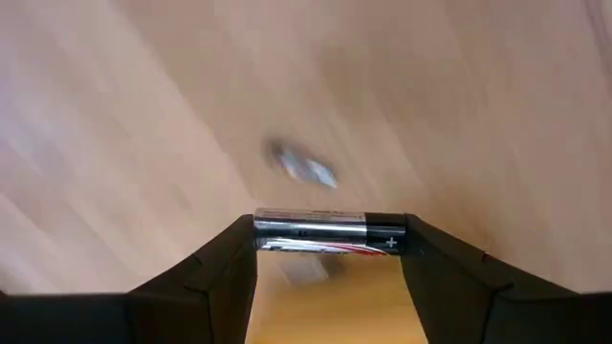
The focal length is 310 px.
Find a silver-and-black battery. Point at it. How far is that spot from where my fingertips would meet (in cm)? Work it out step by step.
Where the fingertips would meet: at (337, 229), depth ≈ 11.0 cm
Silver-and-black battery: at (325, 229), depth ≈ 9.5 cm
Forward = object depth − fingertip depth = 9.5 − 11.0 = -1.5 cm
Right of the fingertips ≈ -0.5 cm
Down from the fingertips ≈ -0.2 cm
Total distance = √(forward² + right² + down²) = √((-1.5)² + (-0.5)² + (-0.2)²) = 1.6 cm
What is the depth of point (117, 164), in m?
0.212
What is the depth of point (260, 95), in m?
0.173
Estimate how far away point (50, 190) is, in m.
0.235
